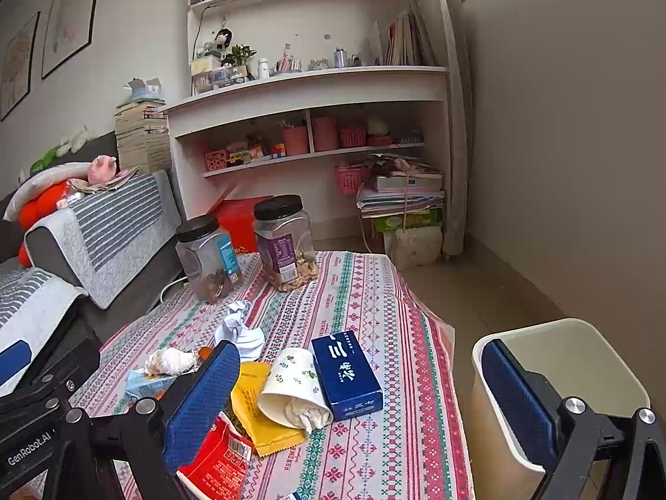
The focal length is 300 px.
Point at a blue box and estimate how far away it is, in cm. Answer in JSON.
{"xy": [350, 385], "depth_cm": 29.7}
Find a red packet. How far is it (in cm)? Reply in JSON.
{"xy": [216, 474], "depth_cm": 20.4}
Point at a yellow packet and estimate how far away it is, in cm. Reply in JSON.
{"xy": [269, 437], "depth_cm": 27.1}
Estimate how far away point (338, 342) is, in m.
0.358
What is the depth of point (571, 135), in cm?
54.5
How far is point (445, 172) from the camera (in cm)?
104.5
